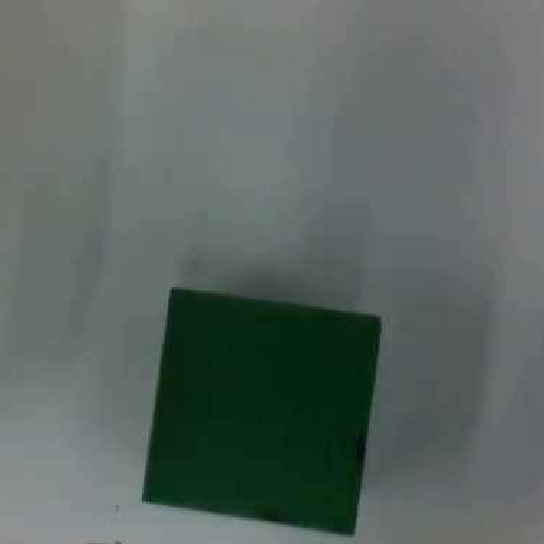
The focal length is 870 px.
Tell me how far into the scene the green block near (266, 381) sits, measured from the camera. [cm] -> 19.8 cm
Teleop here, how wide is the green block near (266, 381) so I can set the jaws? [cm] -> 4.8 cm
